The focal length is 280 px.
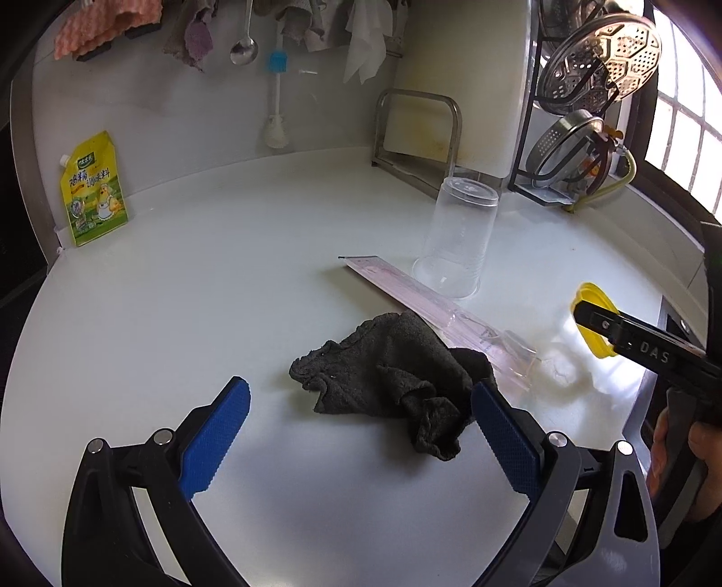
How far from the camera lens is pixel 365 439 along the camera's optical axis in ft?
0.488

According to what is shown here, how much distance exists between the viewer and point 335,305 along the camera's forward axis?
22.7 cm

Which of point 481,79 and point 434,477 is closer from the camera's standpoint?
point 434,477

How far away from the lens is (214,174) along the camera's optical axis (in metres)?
0.394

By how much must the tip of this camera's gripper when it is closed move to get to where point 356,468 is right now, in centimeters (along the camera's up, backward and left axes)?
(-5.8, -0.5, 0.2)

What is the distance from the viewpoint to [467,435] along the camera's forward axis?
15.1 cm

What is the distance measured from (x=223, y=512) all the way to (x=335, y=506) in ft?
0.209

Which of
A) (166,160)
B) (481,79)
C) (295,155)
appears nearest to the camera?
(481,79)

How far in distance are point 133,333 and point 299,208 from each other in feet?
0.859

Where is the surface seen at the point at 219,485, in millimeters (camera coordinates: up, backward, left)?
(-104, -116, 80)

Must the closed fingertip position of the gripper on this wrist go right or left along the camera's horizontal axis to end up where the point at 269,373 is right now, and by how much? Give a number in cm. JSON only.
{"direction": "left", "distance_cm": 6.2}

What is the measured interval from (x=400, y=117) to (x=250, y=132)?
26.7 cm

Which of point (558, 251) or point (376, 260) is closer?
point (376, 260)

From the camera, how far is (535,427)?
7.0cm

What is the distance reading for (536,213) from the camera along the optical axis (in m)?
0.443

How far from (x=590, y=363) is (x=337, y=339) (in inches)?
9.39

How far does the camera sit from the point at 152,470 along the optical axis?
1.88 inches

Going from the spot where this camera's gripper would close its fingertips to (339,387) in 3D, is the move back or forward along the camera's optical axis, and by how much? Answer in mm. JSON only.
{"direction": "forward", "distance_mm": 24}

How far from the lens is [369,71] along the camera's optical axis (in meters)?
0.328

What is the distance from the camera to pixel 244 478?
4.83 inches

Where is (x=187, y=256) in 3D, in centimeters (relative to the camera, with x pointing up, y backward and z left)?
(5.2, -26.7, 19.8)

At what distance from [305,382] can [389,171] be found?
0.463 m

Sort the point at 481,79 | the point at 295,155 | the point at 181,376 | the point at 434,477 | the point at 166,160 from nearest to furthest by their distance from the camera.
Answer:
1. the point at 434,477
2. the point at 181,376
3. the point at 481,79
4. the point at 166,160
5. the point at 295,155

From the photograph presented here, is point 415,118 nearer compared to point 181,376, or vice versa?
point 181,376

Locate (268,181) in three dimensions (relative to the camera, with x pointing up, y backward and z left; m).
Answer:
(0.215, -0.439, 0.165)

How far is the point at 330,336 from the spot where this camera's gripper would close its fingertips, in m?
0.077

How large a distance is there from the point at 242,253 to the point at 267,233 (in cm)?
4.6
